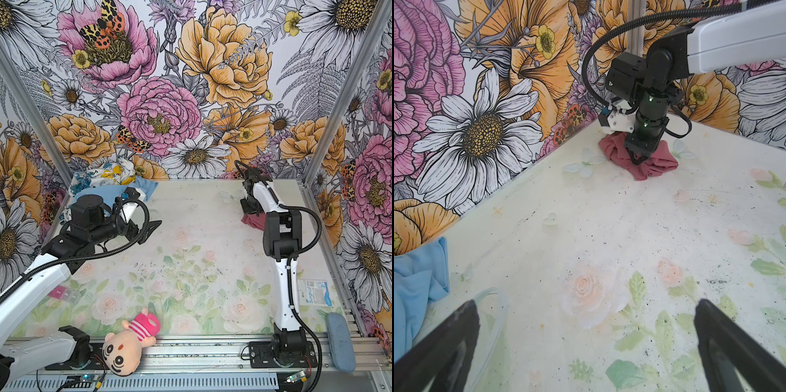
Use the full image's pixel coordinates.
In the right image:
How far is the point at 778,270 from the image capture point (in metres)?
0.38

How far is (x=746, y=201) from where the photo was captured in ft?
1.55

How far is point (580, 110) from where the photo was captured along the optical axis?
70.1cm

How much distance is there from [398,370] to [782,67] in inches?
30.86

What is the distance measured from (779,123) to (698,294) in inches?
20.92

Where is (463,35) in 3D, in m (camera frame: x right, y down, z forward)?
(-0.232, -0.276, 0.394)

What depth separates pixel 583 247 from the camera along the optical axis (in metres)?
0.44

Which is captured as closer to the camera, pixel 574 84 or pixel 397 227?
pixel 397 227

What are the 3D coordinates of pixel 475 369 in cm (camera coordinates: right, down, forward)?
(-16.8, 23.9, 33.0)

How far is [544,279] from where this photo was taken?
1.333 feet

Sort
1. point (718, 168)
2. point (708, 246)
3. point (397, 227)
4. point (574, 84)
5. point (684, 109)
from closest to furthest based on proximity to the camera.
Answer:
point (708, 246)
point (397, 227)
point (718, 168)
point (574, 84)
point (684, 109)

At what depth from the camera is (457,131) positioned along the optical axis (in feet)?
1.50

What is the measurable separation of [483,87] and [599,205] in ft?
1.12

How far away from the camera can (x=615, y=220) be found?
1.555ft

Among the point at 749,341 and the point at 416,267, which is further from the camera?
the point at 416,267

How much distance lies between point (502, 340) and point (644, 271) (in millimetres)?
256

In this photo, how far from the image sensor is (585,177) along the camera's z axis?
569mm
